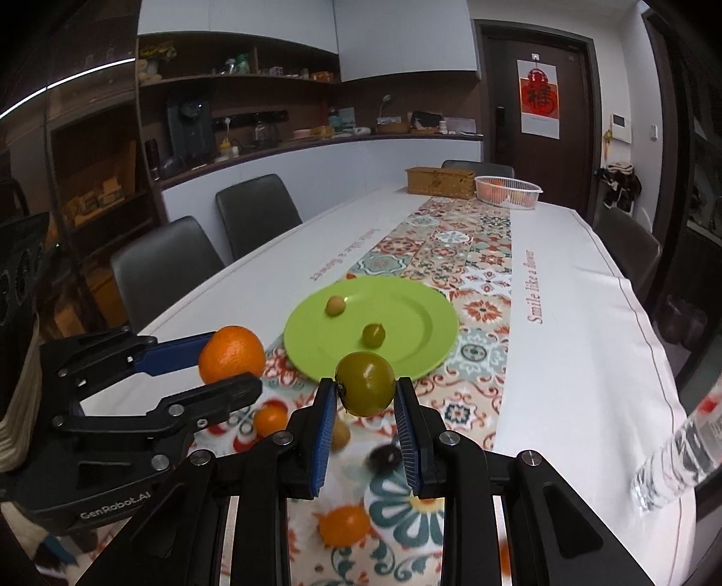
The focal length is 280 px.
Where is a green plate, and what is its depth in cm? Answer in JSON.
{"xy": [419, 322], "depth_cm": 36.0}
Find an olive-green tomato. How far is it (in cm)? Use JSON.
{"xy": [364, 377], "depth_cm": 10.8}
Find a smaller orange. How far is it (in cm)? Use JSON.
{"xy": [269, 420], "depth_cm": 23.5}
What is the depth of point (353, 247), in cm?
60.3
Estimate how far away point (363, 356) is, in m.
0.115
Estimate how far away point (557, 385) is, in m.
0.254
